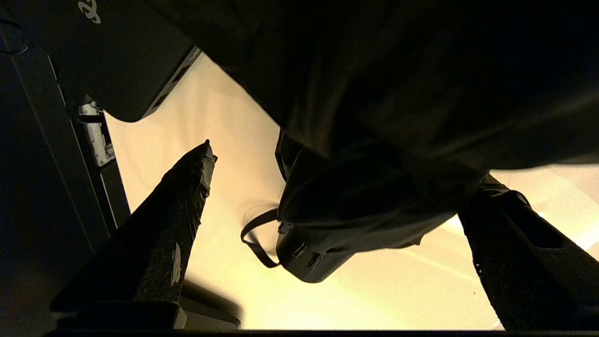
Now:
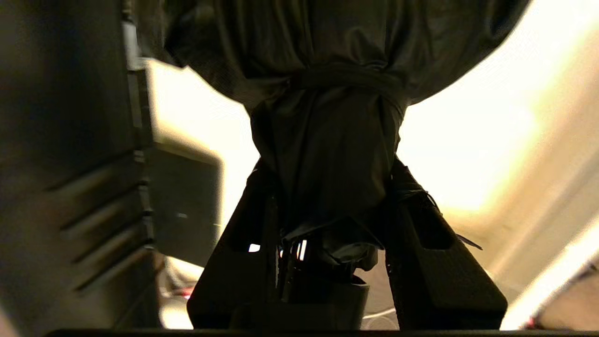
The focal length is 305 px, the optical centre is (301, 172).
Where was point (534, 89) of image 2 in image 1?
out of view
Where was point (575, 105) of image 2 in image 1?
out of view
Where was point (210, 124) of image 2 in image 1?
[215, 266]
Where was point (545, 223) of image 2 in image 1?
out of view
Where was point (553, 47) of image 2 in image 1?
out of view
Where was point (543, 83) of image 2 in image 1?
out of view
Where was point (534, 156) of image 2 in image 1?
out of view
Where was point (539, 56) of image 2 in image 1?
out of view
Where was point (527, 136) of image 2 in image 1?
out of view
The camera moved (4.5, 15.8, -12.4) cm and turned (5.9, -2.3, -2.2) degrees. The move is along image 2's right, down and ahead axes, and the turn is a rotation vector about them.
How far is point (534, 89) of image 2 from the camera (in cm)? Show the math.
In image 1: out of view, so can't triangulate
Depth: about 31.8 cm
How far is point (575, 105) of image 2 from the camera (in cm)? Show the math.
In image 1: out of view, so can't triangulate
Depth: about 31.4 cm
